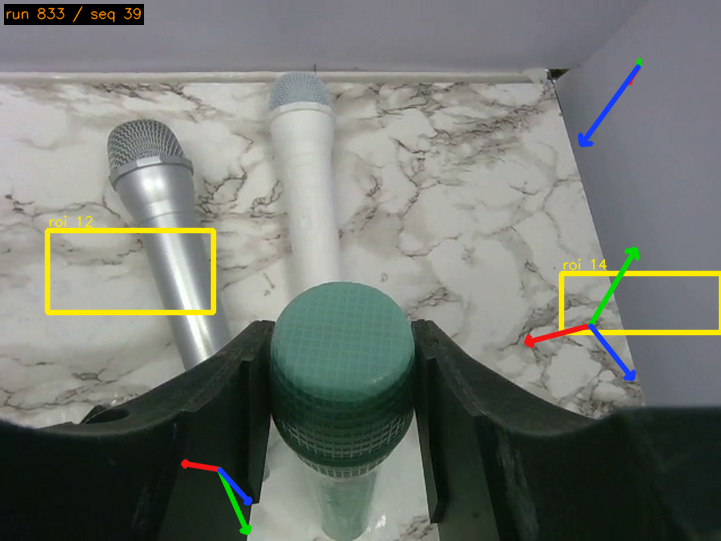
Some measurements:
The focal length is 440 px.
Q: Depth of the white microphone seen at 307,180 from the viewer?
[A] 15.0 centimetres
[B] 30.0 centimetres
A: [B]
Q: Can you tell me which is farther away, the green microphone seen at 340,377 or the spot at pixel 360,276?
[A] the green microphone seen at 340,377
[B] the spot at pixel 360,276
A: [B]
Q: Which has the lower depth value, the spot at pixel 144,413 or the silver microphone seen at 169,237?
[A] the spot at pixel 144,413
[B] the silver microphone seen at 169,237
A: [A]
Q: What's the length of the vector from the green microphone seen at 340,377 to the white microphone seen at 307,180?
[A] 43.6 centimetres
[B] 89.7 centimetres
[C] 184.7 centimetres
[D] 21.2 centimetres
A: [D]
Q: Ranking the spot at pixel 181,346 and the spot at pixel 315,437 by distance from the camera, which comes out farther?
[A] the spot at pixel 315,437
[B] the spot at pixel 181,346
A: [B]
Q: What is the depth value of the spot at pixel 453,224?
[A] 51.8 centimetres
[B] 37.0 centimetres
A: [B]
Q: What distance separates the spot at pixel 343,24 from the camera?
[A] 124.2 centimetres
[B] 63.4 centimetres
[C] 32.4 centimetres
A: [C]
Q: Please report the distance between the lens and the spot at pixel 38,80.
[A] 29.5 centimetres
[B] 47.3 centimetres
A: [A]
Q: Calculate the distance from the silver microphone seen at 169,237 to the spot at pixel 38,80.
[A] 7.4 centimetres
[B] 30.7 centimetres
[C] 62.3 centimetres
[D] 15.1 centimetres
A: [D]
